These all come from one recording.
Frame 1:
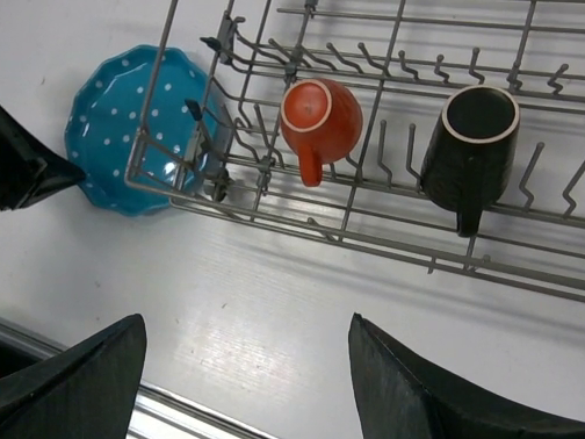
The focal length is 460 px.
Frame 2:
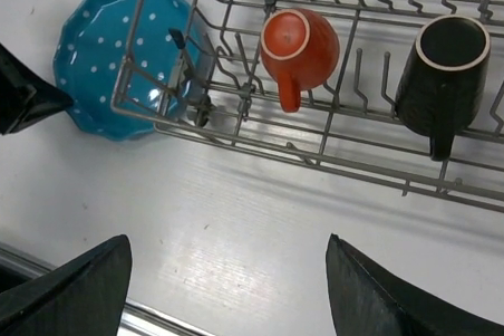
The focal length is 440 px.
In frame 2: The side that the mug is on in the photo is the right.
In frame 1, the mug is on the right.
